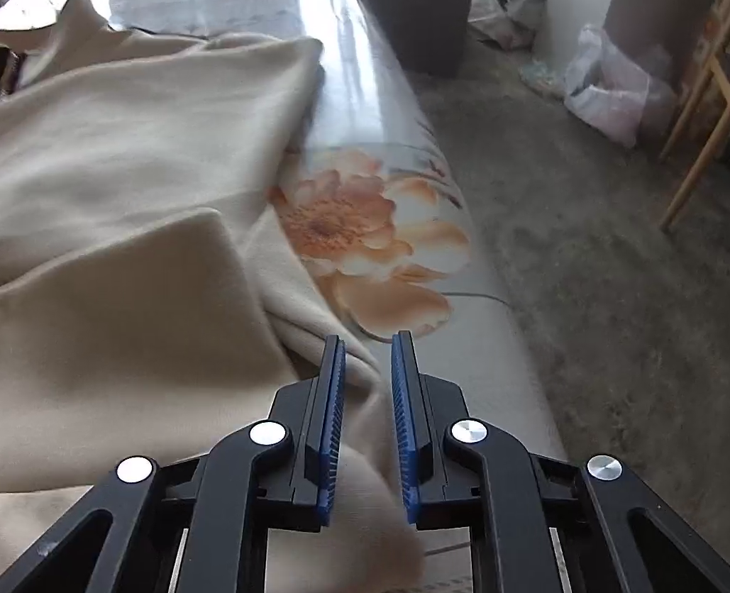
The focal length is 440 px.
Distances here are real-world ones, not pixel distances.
- distance from the point at column 35, row 484 to the point at column 614, row 239: 100.8 centimeters
- the point at column 614, row 239 observed depth: 84.7 centimeters
- the point at column 13, row 422 z-depth: 11.6 centimeters
